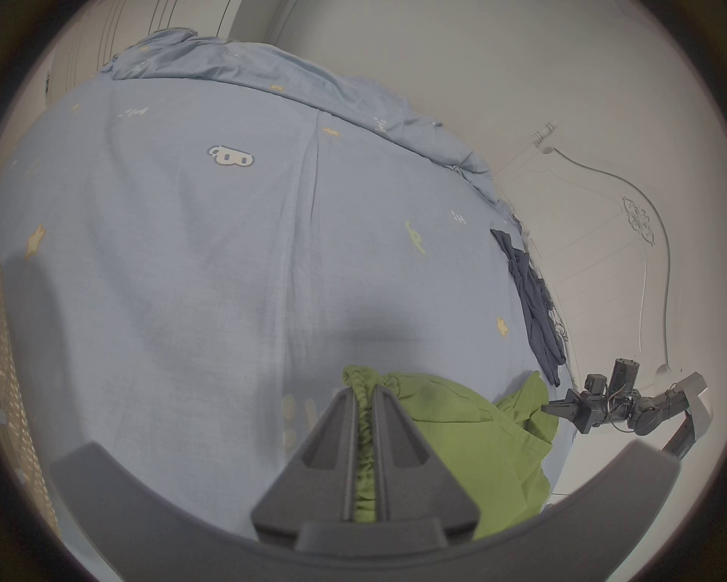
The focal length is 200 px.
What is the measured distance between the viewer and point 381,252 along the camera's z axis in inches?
8.24

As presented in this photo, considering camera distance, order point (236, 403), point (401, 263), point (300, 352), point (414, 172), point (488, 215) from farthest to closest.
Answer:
point (488, 215)
point (414, 172)
point (401, 263)
point (300, 352)
point (236, 403)

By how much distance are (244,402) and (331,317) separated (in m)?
0.084

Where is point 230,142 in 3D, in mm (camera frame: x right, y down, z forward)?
(-155, -172, 165)

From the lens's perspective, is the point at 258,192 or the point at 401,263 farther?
the point at 401,263

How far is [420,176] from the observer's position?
37.5 cm

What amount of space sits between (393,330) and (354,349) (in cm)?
4.4

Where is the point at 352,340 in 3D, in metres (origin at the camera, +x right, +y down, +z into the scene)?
(-0.009, 0.039, 0.150)

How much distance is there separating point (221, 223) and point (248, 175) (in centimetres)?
6.8

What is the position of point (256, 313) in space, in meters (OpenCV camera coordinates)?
(-0.073, 0.015, 0.121)

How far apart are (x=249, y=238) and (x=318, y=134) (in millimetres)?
235

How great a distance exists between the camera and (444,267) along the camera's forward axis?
0.266 meters

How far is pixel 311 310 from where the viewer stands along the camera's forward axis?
14.3 cm

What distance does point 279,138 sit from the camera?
0.207 m

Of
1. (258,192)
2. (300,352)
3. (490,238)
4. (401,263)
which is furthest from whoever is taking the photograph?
(490,238)

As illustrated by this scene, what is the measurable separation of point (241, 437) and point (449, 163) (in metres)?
0.765

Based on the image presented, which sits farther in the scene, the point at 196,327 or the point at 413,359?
the point at 413,359

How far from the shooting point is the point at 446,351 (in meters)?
0.200

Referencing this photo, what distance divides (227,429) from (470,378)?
0.779 ft

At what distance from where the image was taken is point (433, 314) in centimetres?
21.2

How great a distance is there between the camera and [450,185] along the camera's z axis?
0.470 meters

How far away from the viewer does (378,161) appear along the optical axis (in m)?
0.307

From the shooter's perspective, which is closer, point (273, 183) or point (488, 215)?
point (273, 183)
